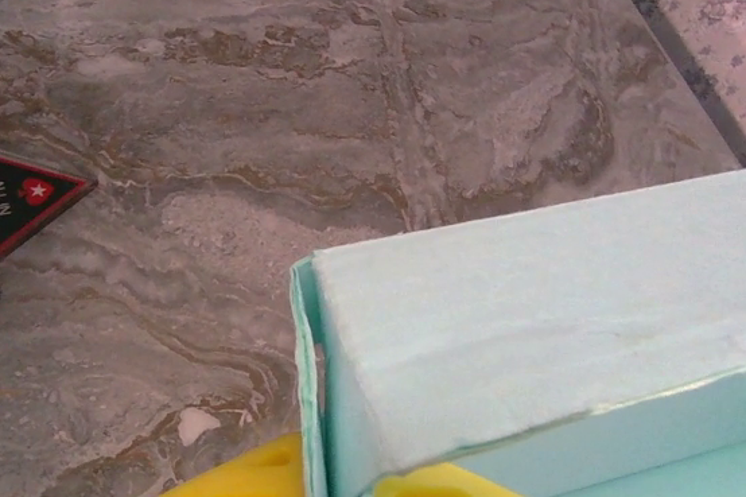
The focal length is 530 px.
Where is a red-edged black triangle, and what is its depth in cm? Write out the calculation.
Position in the image: (16, 194)
Edges: (0, 258), (30, 163)
Span in pixels = √((30 - 0)² + (258 - 163)²) = 100 px
Physical span ≈ 5.4 cm
Distance = focal length × physical span / span in pixels = 530 × 5.4 / 100 = 28.6 cm
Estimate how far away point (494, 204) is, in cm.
40.4
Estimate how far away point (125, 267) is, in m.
0.293
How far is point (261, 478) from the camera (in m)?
0.074
